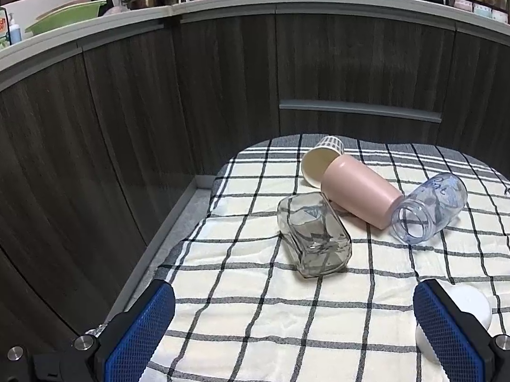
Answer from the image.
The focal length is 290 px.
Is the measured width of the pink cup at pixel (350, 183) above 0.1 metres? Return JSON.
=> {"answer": false}
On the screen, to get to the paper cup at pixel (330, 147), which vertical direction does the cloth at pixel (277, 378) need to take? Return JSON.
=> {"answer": "up"}
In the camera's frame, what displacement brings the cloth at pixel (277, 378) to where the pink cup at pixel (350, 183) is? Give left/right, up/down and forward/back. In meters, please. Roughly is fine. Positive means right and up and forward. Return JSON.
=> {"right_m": 0.09, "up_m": 0.19, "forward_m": 0.16}
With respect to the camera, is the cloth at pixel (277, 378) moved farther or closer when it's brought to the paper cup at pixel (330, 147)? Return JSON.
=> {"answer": "farther"}
